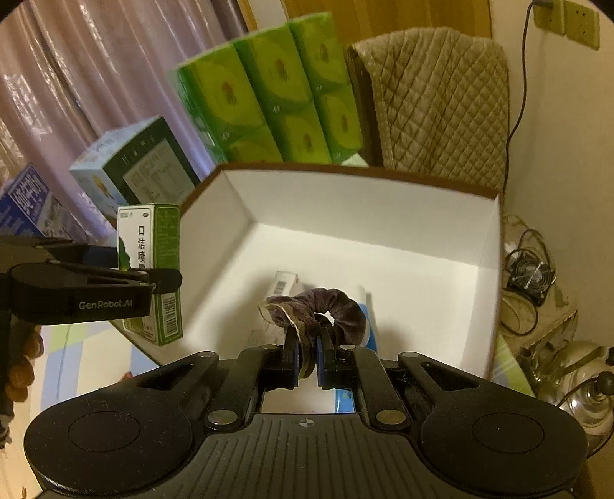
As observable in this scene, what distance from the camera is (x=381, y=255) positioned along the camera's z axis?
34.1 cm

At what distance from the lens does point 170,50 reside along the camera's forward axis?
861 mm

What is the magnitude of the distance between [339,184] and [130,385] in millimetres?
275

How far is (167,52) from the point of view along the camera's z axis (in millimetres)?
869

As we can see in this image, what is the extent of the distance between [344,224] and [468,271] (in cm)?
16.1

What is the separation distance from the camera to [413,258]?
0.324 meters

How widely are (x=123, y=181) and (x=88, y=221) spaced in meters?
1.375

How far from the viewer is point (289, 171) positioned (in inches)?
12.26

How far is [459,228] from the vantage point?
0.864ft

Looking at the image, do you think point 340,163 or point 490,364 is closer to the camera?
point 490,364

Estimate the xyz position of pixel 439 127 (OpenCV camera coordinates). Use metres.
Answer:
(0.290, -0.301, 0.524)

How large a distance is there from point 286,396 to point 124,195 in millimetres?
343

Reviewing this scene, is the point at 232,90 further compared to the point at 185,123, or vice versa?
the point at 185,123

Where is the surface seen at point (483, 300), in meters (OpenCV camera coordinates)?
(0.152, 0.030, 0.212)

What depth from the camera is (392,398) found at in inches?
2.49

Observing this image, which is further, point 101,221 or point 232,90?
point 101,221

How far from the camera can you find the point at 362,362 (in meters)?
0.083

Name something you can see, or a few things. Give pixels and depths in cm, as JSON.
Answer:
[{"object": "purple scrunchie", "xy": [319, 307], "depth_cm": 13.7}]
